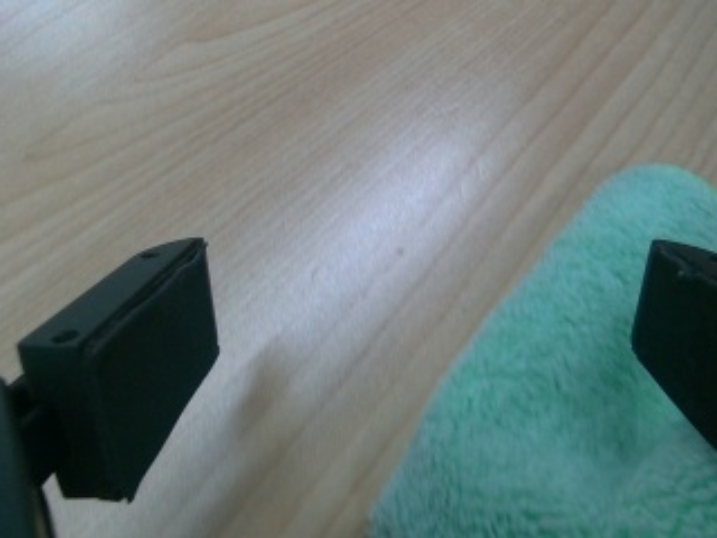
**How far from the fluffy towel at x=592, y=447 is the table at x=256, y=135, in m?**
The distance is about 0.128 m.

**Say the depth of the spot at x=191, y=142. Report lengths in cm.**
Looks like 15.5 cm.

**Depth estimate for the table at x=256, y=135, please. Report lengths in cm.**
I'd estimate 15.7 cm.

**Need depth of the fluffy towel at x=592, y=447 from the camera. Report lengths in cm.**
Roughly 9.4 cm.

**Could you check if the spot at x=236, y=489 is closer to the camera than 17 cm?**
yes

